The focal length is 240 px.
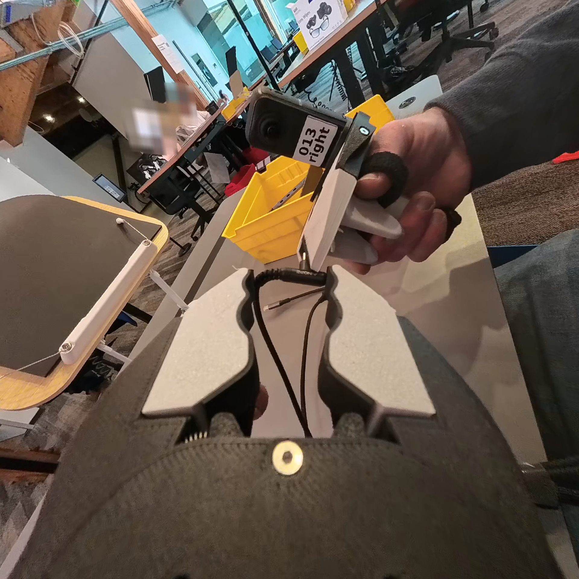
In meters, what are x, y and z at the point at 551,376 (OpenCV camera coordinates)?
(0.223, 0.074, 0.207)

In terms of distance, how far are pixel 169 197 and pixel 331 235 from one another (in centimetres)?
344.7

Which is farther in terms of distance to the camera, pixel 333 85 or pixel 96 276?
pixel 333 85

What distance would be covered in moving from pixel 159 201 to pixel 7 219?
2.972 meters

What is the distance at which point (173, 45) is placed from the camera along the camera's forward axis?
15.605 feet

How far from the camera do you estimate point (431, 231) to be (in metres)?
0.189

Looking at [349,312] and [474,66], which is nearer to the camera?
[349,312]

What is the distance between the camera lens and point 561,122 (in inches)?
7.21

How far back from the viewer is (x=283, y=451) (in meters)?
0.051

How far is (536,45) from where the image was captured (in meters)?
0.173

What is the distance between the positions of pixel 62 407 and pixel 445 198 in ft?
12.369

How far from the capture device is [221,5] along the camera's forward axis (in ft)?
15.981

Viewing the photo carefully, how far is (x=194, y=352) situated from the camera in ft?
0.253

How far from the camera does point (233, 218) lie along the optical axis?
1.525ft

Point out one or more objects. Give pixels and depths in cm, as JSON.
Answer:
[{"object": "bench", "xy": [444, 313], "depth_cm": 24.1}]

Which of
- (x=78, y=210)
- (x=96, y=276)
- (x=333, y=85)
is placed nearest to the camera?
(x=96, y=276)

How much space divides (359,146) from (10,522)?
330.9cm

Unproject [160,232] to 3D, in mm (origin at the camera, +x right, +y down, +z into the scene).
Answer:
(-241, -108, 455)
